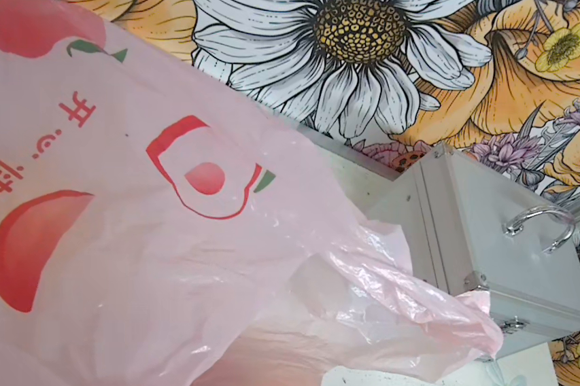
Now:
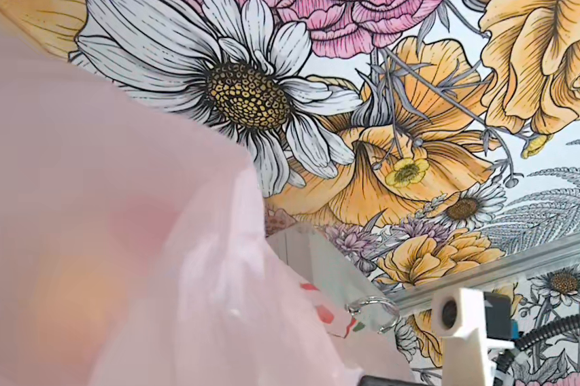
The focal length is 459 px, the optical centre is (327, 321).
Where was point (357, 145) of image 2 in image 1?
[491, 37]
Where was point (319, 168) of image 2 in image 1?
[451, 80]
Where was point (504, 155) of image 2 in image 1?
out of view
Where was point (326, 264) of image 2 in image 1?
[476, 189]
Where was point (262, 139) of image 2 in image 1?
[382, 71]
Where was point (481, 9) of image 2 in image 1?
out of view
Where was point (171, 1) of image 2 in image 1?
out of view
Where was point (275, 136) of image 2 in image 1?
[395, 62]
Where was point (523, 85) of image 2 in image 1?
out of view
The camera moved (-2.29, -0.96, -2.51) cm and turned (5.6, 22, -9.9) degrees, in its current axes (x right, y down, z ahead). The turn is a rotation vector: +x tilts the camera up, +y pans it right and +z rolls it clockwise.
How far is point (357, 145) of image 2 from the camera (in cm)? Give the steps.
In image 1: (491, 37)
Lens distortion: small, but non-square pixels can throw off triangulation
Depth by eye ≈ 62.8 cm
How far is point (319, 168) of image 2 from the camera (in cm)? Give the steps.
In image 1: (451, 80)
Lens distortion: small, but non-square pixels can throw off triangulation
Depth by eye ≈ 65.8 cm
